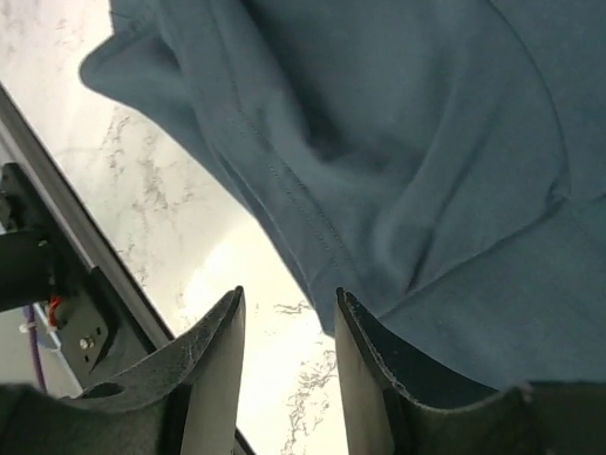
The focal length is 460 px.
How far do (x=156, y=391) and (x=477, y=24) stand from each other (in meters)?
0.157

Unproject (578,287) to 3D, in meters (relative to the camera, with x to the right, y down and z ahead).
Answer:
(0.094, 0.021, 0.156)

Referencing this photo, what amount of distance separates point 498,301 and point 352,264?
62 mm

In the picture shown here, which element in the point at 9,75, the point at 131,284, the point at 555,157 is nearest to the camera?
the point at 555,157

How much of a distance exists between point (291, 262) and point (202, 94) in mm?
86

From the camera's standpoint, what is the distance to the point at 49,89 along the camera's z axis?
35.8cm

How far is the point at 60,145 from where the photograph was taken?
36.2 centimetres

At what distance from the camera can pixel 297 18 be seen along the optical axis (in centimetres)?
20.0

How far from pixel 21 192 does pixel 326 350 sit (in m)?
0.321

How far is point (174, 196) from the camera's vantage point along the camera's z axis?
28.4cm

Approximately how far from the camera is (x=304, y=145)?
0.191m

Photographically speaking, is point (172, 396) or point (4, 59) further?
point (4, 59)

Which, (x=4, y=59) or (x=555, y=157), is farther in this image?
(x=4, y=59)

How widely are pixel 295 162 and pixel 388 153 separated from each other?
0.040 meters

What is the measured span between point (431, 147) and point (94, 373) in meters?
0.336

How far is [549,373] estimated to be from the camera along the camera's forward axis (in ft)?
0.542

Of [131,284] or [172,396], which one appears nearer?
[172,396]

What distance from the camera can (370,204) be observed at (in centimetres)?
19.6

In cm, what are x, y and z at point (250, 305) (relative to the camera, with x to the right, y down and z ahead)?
(-3.0, 4.4, 25.7)

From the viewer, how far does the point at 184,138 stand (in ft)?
0.847

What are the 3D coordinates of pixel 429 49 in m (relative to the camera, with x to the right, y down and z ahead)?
(0.048, -0.067, 0.174)

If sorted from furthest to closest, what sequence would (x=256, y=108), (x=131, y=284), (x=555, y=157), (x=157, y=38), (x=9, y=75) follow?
(x=9, y=75)
(x=131, y=284)
(x=157, y=38)
(x=256, y=108)
(x=555, y=157)

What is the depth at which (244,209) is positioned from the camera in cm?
24.8
